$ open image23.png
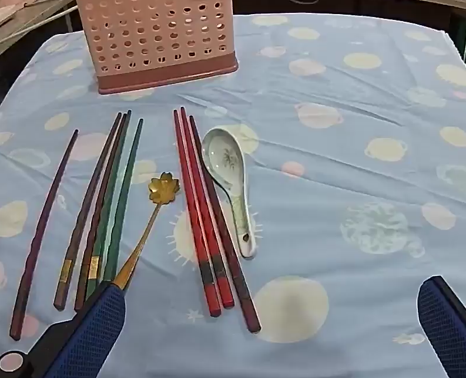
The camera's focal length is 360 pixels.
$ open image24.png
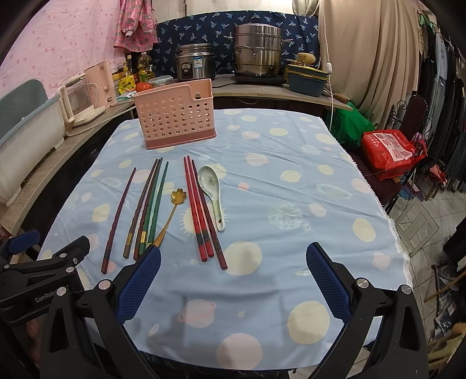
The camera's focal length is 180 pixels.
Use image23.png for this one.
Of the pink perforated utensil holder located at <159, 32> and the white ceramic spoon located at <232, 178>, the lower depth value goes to the white ceramic spoon.
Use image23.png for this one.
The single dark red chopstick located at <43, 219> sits 11.5 inches from the camera.
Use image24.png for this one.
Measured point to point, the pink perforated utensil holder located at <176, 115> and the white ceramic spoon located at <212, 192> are 8.6 inches apart.
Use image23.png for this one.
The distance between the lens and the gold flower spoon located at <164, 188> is 11.8 inches.
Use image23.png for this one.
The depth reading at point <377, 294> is 8.6 inches.
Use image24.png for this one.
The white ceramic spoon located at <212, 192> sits 11.6 inches from the camera.
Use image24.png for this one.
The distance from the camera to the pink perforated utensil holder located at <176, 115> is 14.6 inches.
